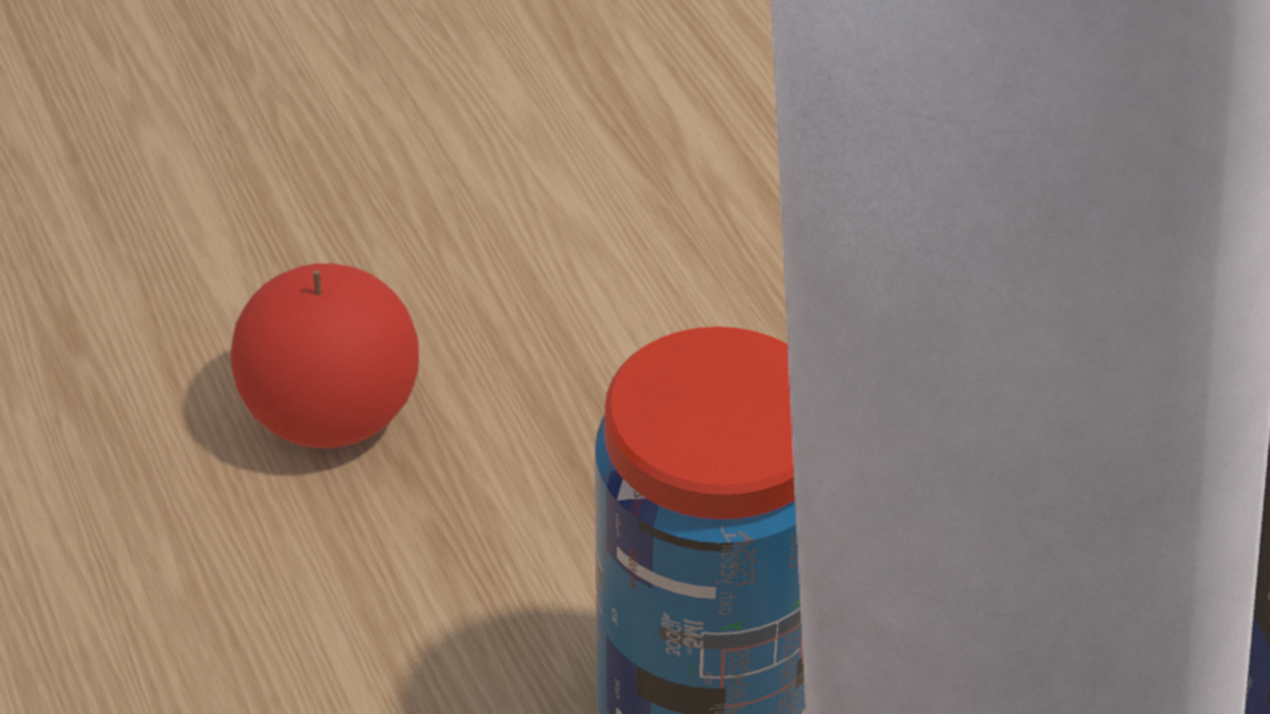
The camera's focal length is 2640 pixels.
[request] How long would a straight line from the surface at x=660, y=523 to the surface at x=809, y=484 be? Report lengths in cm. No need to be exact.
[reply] 41
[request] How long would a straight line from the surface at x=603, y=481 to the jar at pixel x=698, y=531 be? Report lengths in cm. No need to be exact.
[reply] 4
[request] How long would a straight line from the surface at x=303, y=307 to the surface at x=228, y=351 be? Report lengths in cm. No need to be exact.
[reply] 8
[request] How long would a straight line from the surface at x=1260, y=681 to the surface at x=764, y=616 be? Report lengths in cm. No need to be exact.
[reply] 15
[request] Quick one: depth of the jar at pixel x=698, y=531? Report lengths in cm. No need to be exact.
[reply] 78
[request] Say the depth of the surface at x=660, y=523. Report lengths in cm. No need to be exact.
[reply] 78
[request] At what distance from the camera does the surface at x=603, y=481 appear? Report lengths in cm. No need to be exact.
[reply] 80
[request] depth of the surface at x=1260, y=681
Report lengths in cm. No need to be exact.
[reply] 75
